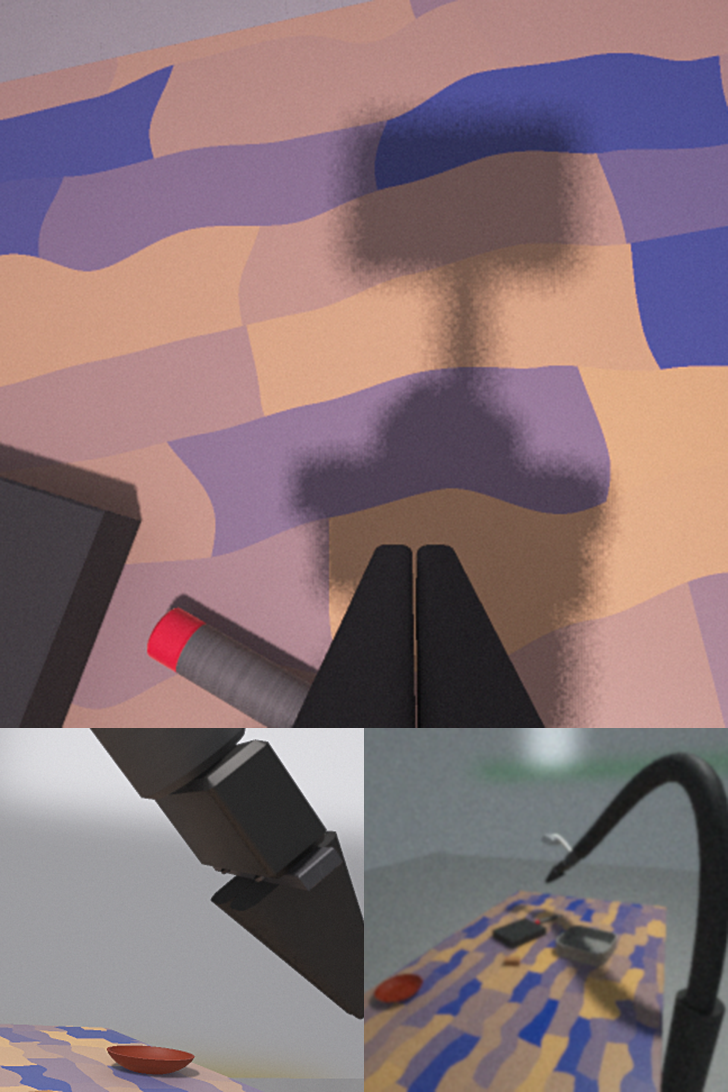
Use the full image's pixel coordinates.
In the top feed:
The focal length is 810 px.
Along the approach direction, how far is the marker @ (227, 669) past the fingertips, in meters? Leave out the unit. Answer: 0.068
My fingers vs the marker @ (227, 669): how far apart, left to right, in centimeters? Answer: left 5.2
